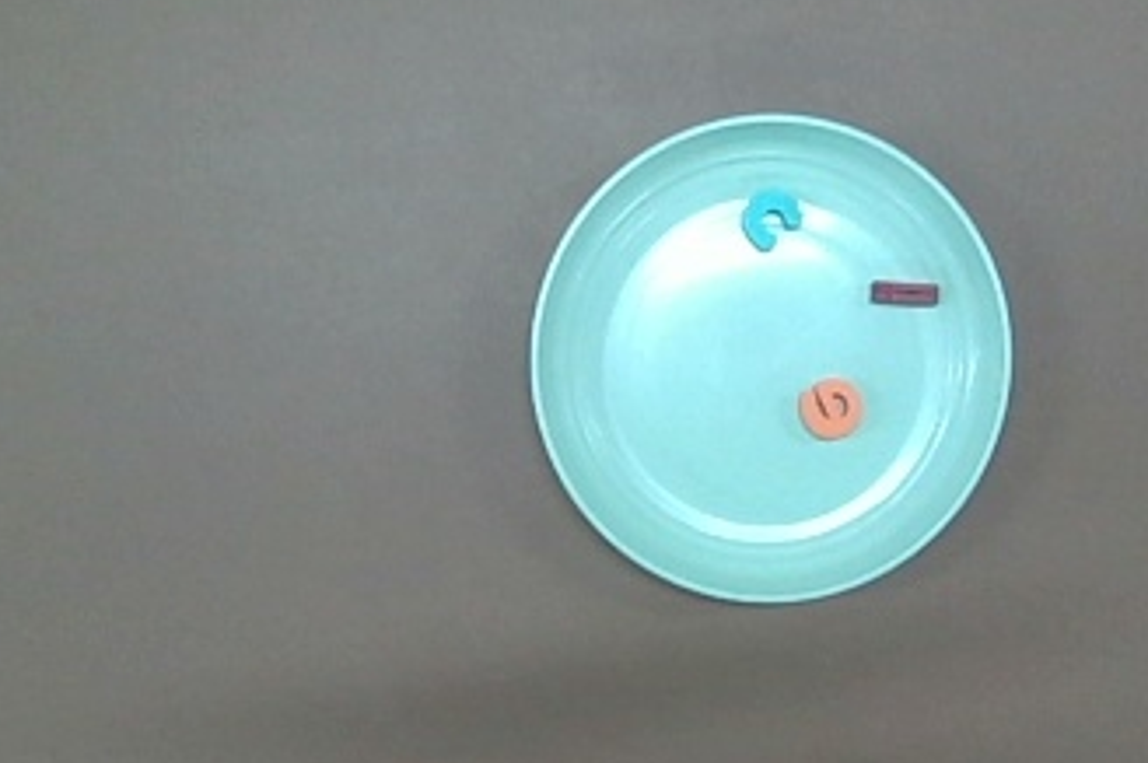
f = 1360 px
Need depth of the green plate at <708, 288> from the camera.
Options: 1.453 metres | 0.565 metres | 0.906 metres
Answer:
0.565 metres
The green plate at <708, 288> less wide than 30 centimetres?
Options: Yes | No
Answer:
Yes
